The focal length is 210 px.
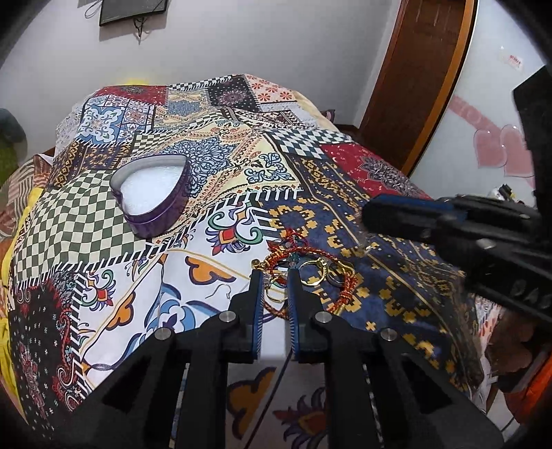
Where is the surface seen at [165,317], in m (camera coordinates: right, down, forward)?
(-0.072, 0.061, 0.113)

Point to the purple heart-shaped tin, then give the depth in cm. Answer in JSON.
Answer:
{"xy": [154, 197], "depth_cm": 18.6}

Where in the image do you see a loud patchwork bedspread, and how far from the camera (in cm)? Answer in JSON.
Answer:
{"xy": [242, 166], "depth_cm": 23.7}

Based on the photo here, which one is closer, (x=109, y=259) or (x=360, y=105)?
(x=109, y=259)

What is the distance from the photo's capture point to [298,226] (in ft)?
0.582

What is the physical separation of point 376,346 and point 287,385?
0.165 ft

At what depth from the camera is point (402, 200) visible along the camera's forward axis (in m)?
0.097

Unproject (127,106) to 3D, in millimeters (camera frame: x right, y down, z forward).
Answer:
(-379, -295, 377)

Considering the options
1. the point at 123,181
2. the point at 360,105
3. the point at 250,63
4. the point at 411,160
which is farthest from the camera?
the point at 360,105

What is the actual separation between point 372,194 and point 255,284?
0.696 ft

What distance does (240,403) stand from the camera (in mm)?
74

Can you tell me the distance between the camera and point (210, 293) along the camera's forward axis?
0.127 m

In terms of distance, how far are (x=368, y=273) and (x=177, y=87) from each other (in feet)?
2.648

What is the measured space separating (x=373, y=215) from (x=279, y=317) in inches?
3.13

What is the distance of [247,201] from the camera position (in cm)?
18.5

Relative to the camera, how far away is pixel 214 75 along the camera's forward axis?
3.628 ft

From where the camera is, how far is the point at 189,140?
30.4 centimetres

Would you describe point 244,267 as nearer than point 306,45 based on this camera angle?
Yes

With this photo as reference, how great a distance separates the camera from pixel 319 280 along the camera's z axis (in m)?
0.139
